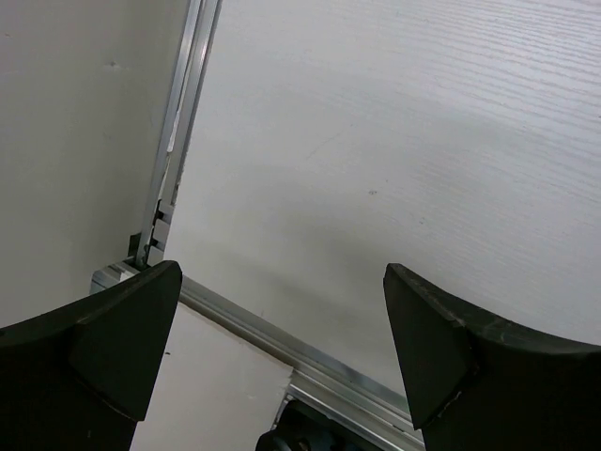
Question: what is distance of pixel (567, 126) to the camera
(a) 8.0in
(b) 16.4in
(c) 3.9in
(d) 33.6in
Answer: (a)

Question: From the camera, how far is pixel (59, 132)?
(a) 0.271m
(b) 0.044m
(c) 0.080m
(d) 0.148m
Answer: (a)

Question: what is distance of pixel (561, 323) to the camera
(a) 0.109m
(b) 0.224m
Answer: (b)

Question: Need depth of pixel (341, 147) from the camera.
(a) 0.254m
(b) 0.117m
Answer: (a)

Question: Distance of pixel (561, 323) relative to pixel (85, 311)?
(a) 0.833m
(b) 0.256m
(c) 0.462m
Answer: (b)

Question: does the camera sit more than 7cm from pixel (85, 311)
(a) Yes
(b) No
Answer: (a)

